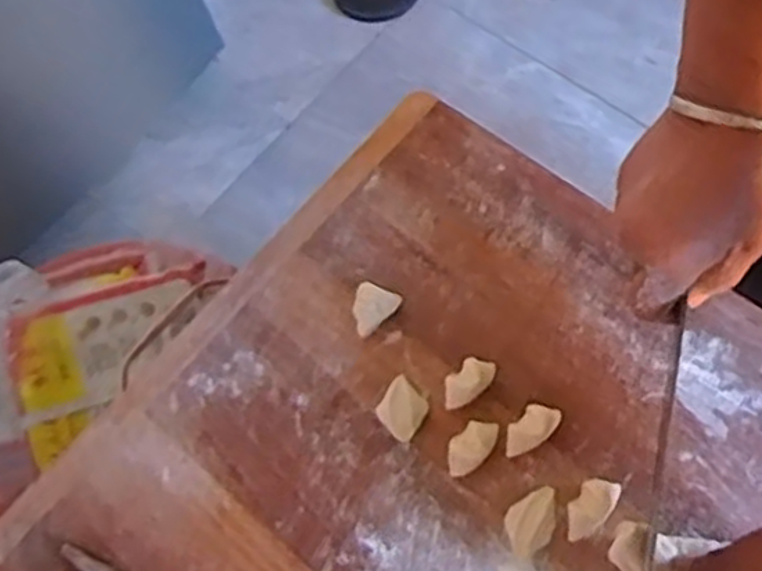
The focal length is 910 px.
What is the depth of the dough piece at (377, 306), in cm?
56.8
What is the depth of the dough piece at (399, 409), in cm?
53.5
